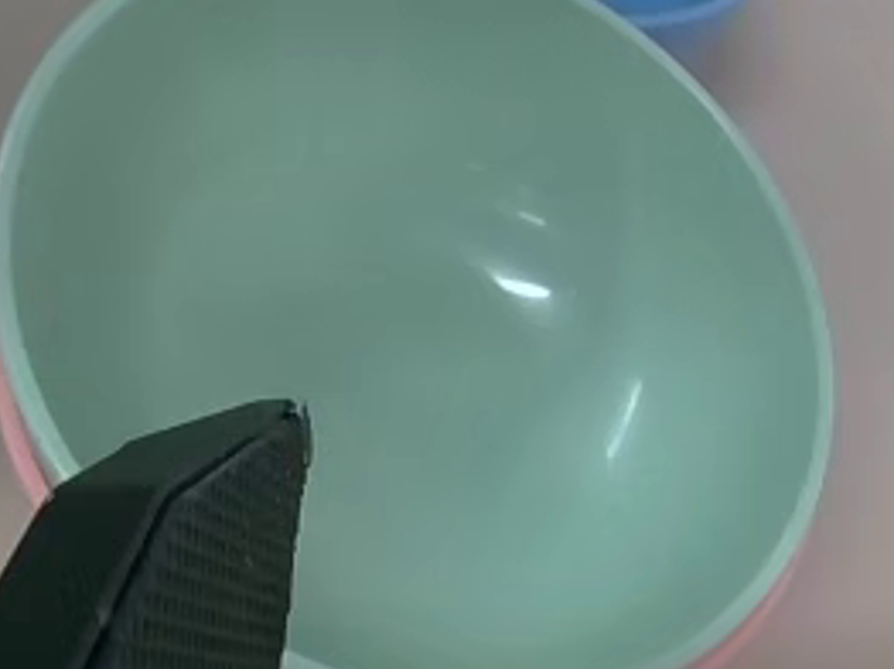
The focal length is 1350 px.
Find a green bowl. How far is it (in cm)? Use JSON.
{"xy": [356, 172], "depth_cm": 24.9}
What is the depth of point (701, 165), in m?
0.249
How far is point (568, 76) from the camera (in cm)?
25.0
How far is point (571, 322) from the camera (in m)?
0.266
